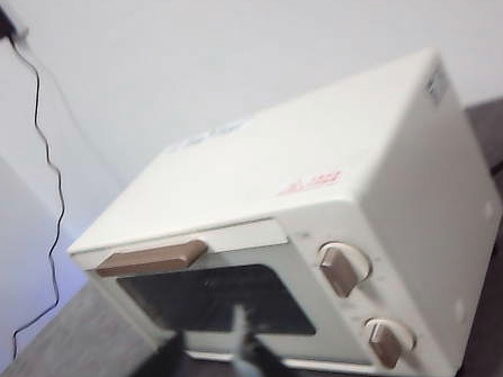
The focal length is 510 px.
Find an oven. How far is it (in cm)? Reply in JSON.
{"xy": [331, 167], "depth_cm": 34.1}
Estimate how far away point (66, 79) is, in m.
1.024
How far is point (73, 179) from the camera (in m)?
1.232
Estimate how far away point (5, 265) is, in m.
1.254
